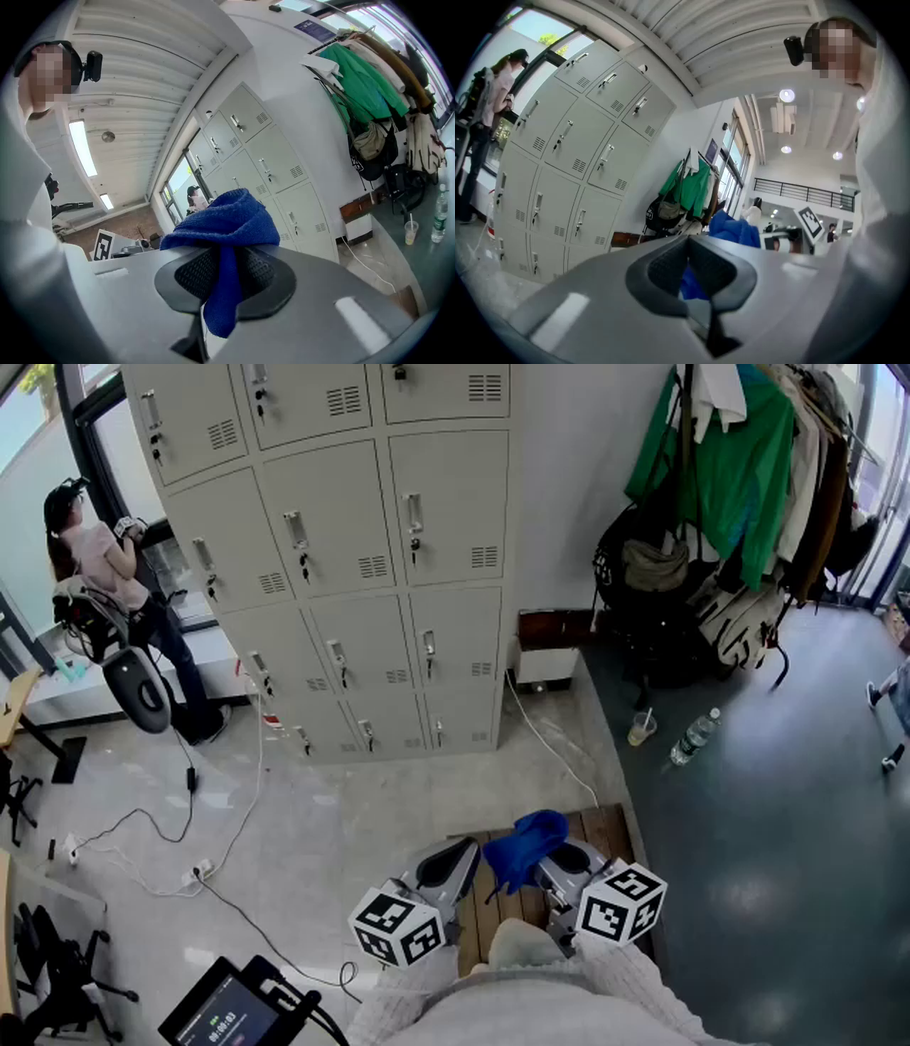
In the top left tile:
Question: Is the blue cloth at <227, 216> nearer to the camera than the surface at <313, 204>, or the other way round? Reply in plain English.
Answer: The blue cloth at <227, 216>, I think.

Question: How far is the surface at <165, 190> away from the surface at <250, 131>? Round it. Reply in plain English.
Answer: Estimated: 391 cm.

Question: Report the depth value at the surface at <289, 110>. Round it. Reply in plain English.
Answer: Around 89 cm.

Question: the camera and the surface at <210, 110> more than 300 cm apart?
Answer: no

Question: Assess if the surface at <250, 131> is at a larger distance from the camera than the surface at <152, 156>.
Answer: no

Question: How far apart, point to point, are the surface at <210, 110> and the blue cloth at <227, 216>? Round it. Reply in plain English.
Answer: Approximately 180 cm.

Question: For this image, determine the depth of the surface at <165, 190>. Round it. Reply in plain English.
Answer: 371 cm.

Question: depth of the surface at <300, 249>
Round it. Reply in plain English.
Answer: 71 cm or so.

